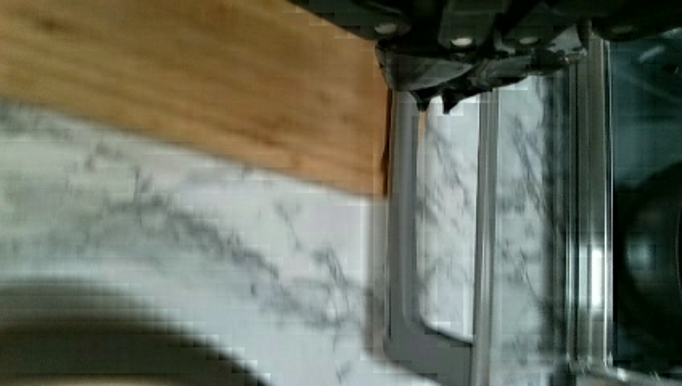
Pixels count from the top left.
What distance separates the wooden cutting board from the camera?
Approx. 10.8 inches
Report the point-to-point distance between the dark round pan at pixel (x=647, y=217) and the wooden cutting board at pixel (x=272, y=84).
Approx. 11.8 inches
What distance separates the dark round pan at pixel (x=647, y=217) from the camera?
Approx. 14.9 inches
